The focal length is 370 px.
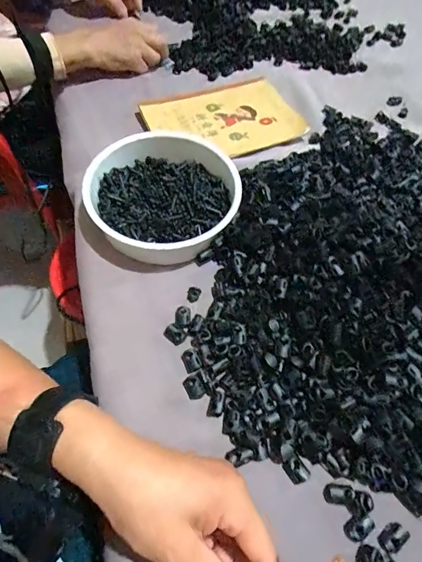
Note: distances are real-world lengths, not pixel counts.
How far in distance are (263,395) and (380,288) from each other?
14.1cm

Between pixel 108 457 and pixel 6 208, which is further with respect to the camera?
pixel 6 208

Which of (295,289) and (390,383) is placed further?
(295,289)

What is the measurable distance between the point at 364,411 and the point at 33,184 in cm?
65.0

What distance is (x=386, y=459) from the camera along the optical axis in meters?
0.290

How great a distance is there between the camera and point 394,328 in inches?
12.14

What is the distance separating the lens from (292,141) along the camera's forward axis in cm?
51.3

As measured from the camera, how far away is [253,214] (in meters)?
0.392

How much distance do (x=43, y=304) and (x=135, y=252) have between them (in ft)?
2.183

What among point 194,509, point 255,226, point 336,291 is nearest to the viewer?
point 194,509

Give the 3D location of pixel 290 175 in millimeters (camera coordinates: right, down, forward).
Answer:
(93, -123, 429)

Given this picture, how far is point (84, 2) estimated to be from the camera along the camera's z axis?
648 millimetres

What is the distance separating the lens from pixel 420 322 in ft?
1.032

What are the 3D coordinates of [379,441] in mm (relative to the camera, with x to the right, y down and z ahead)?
(134, 127, 291)

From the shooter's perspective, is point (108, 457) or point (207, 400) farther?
point (207, 400)

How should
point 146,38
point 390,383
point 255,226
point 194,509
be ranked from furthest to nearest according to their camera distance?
point 146,38, point 255,226, point 390,383, point 194,509

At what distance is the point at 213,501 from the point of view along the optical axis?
218mm

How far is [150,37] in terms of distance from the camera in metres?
0.541

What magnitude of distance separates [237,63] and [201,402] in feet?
1.777

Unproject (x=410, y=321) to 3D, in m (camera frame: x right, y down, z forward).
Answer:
(0.171, 0.035, 0.314)

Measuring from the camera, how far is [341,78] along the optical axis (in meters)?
0.615

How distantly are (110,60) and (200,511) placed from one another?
57.3cm

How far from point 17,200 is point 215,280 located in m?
0.512
